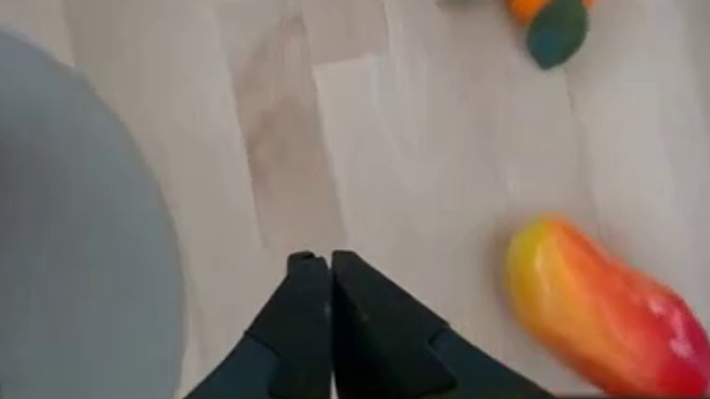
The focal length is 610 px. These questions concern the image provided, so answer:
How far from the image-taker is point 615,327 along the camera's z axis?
31.4 centimetres

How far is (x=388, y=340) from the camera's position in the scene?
0.075 metres

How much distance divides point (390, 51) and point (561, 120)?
0.347 feet

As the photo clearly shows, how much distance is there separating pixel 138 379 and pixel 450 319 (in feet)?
0.611

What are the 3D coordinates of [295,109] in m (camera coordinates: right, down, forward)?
(-0.036, -0.054, 0.355)

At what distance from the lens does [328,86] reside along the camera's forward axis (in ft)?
1.169

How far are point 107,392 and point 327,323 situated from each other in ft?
1.048

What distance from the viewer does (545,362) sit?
0.364 m

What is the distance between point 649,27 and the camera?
14.53 inches

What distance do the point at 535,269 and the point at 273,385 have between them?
0.927 ft

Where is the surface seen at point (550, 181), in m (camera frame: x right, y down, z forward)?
(0.110, -0.010, 0.365)

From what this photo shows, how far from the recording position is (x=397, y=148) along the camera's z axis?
359mm

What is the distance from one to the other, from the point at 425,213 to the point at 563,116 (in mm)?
96

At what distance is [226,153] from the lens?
35.2 cm

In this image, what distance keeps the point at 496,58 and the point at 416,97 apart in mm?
51

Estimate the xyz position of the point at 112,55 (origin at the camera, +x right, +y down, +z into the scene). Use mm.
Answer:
(-147, -88, 347)

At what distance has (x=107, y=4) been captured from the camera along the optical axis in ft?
1.136

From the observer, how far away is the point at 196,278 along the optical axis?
0.350 m
